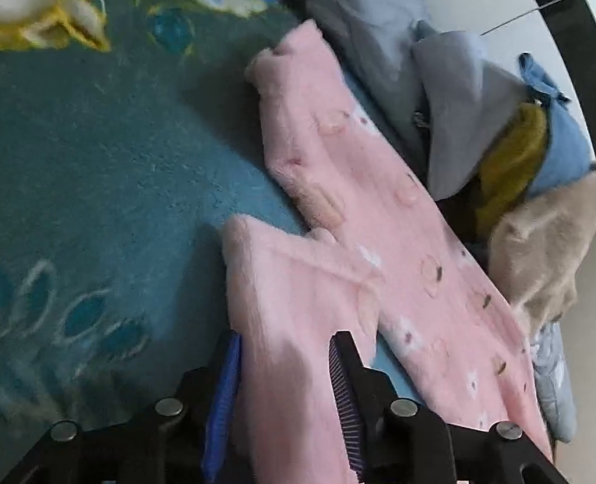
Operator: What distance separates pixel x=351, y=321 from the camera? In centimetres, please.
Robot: About 17.5 cm from the camera.
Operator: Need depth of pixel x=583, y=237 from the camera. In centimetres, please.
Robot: Roughly 37.2 cm.
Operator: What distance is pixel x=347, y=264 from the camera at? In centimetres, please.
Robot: That's 19.0 cm.
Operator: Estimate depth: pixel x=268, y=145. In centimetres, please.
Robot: 19.5 cm.
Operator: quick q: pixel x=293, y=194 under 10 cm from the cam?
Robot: no
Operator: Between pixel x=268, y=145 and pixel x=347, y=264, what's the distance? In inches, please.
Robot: I'd say 3.2 in.
